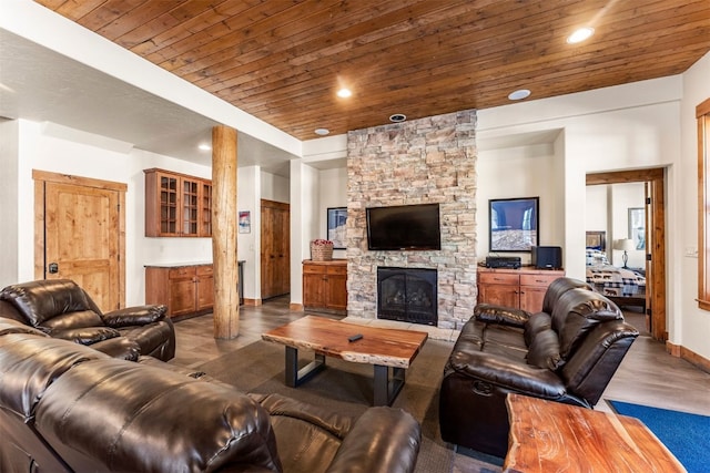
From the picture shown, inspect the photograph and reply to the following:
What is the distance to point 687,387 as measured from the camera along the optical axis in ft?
8.74

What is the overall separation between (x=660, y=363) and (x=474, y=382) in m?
2.83

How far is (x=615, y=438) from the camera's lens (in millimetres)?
1142

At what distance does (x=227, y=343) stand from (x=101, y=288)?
2333 millimetres

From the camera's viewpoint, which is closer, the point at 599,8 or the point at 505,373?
the point at 505,373

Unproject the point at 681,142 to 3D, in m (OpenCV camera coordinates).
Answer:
(3.62, -1.04, 3.34)

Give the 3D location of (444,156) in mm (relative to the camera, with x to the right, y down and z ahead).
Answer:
(1316, -1177, 4445)

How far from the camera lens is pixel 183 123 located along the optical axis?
3.80 m

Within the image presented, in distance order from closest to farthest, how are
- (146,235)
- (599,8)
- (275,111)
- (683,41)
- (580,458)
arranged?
(580,458)
(599,8)
(683,41)
(275,111)
(146,235)

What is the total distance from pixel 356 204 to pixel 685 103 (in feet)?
13.4

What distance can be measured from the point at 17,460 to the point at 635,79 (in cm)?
554

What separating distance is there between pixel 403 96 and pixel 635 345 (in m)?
4.16

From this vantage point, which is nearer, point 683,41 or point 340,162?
point 683,41

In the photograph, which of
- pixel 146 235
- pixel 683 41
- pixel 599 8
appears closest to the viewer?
pixel 599 8

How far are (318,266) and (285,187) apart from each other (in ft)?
8.94

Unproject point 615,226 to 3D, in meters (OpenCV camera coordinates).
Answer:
(5.93, -0.23, 6.88)

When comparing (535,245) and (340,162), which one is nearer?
(535,245)

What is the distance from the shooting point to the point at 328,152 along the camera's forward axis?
5.38m

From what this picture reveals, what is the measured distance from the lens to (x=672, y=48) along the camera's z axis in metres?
2.83

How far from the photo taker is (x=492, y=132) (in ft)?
13.9

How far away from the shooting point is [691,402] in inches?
95.0

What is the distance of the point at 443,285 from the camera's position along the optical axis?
4.49 m

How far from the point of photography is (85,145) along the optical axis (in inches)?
170
